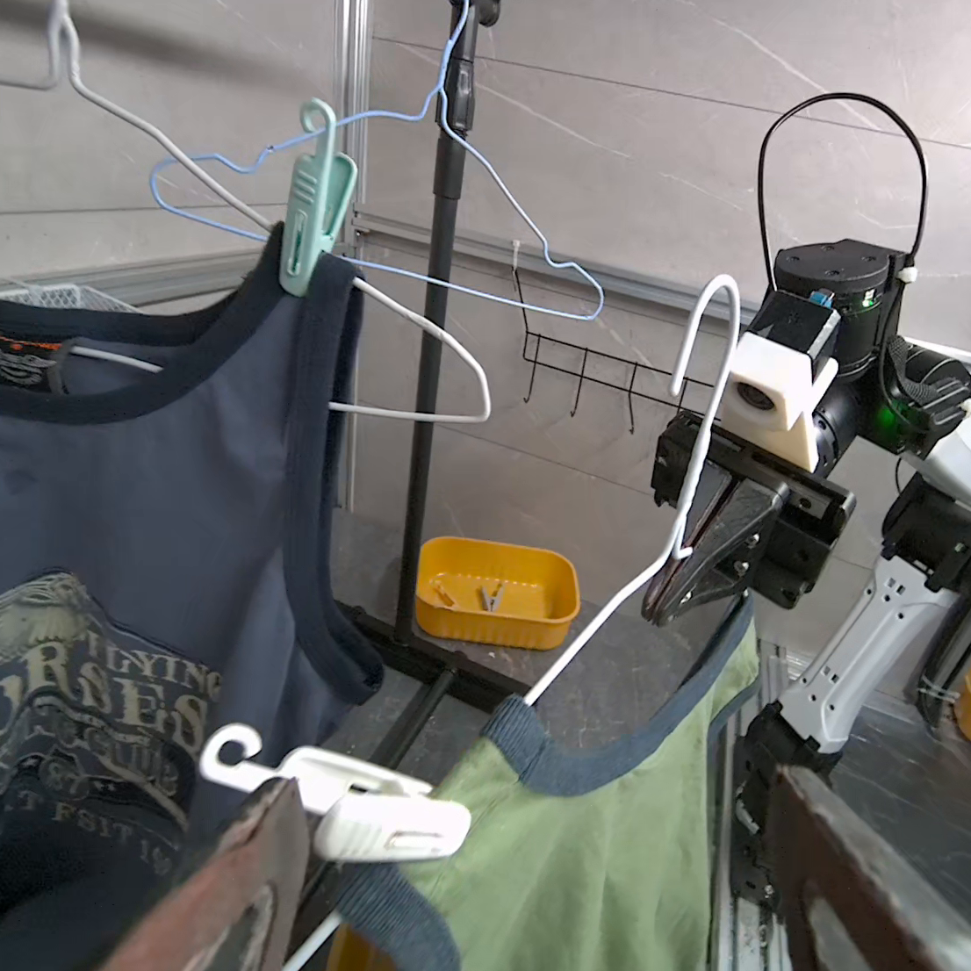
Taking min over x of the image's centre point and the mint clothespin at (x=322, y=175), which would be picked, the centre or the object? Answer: The object
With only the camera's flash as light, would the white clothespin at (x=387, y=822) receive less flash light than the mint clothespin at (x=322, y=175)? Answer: No
